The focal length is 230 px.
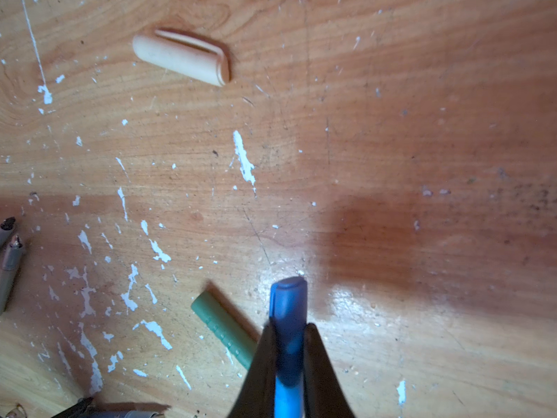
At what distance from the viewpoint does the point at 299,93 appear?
0.112m

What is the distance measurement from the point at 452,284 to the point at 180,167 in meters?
0.156

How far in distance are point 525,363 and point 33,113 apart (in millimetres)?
342

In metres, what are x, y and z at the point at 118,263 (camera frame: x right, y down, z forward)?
(-0.121, 0.038, 0.186)

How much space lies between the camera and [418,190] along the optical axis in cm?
9.9

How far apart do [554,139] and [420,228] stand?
0.054 metres

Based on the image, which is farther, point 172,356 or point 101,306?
point 101,306

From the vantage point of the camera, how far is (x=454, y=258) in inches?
3.88

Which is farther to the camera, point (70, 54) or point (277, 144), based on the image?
point (70, 54)

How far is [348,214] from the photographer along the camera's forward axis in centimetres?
11.3

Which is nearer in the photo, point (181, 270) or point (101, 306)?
point (181, 270)

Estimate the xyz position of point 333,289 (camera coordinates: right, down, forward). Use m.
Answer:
(0.029, 0.040, 0.122)

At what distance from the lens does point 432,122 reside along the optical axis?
0.093m

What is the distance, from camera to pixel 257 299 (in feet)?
0.466

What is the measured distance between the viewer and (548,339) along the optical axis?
0.297 feet

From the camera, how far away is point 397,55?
0.307 ft

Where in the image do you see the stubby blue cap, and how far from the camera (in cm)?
(288, 300), 8.6 cm

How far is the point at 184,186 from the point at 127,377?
0.169 metres
